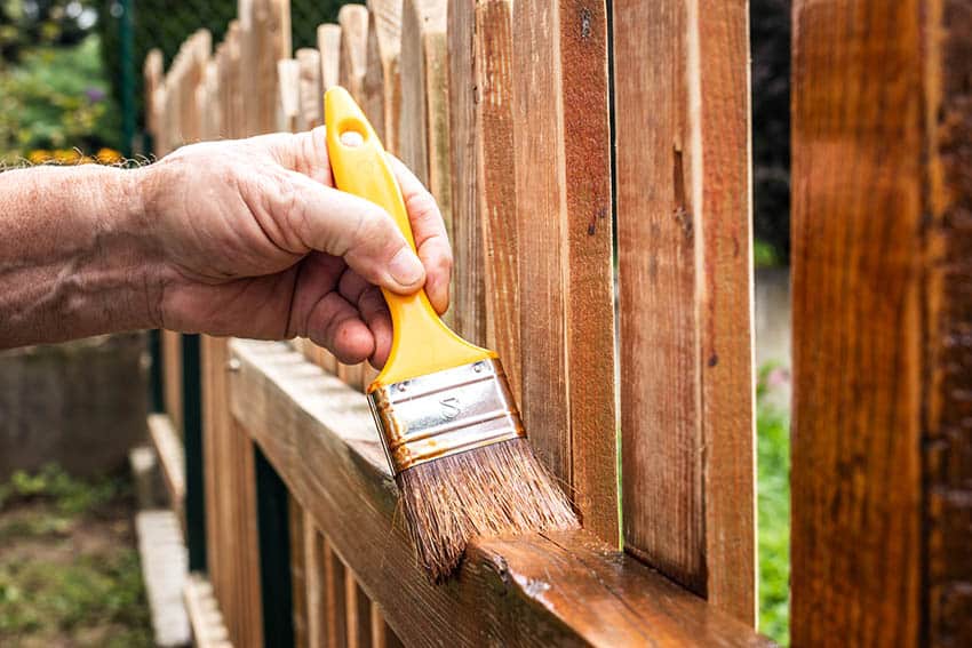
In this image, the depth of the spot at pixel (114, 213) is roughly 691 mm.
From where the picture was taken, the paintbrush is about 585 mm away.
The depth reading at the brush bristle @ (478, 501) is 575 mm.
